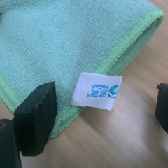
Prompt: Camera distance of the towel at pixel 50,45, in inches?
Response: 4.8 inches.

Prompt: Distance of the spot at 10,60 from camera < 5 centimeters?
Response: No.

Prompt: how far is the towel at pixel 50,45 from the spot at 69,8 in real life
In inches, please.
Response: 1.4 inches.

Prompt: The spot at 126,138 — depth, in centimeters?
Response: 9.8 centimeters.

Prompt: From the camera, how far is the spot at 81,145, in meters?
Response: 0.100 meters.

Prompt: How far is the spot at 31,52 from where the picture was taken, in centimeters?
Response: 12.5 centimeters.

